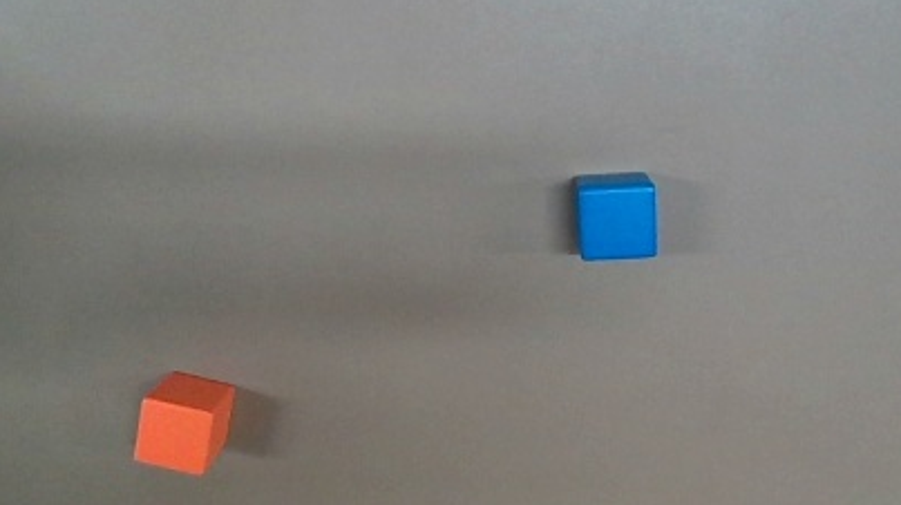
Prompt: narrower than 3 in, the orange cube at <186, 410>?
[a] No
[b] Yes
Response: [b]

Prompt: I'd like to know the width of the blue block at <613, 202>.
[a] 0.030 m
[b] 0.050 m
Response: [b]

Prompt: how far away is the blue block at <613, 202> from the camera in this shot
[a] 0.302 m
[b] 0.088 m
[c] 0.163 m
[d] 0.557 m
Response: [d]

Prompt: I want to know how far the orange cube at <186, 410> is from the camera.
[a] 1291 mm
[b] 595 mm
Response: [b]

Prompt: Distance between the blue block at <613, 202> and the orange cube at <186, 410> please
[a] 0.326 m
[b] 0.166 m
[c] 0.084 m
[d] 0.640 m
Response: [a]

